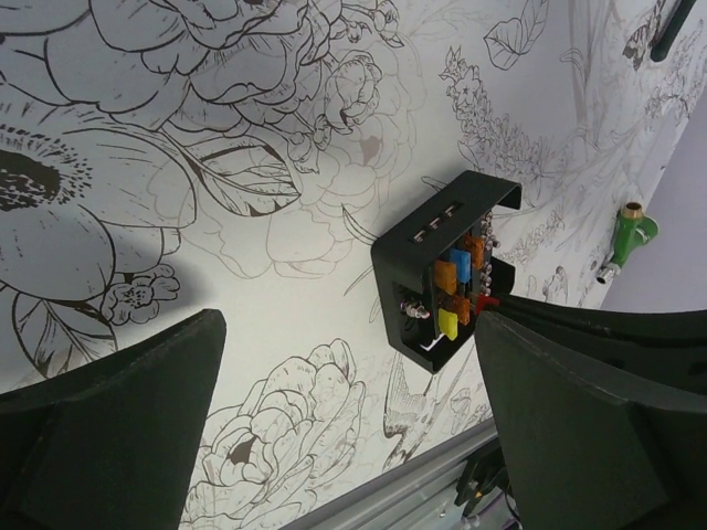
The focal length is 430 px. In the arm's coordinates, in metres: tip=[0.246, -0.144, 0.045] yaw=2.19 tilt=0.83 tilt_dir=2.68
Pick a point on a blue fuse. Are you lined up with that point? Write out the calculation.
Blue fuse: at (460, 258)
Going straight down, the gripper lands at: (266, 273)
Error right in the picture ≈ 0.094 m
Error up in the picture ≈ -0.017 m, after correcting for the viewing angle (in raw pixels, the point is above the landing spot)
Picture right, in the arm's axes = (cos(yaw), sin(yaw)) = (cos(2.19), sin(2.19)) = (-0.580, 0.814)
Picture up, in the arm's axes = (-sin(yaw), cos(yaw)) = (-0.814, -0.580)
Move = error right * picture right + error up * picture up = 0.094 * (-0.580, 0.814) + (-0.017) * (-0.814, -0.580) = (-0.041, 0.086) m
Goal = tip + move = (0.246, -0.144) + (-0.041, 0.086) = (0.205, -0.058) m
Length of the move = sqrt((-0.041)^2 + 0.086^2) = 0.095 m
Lined up (within 0.02 m)? 0.095 >= 0.02, so no
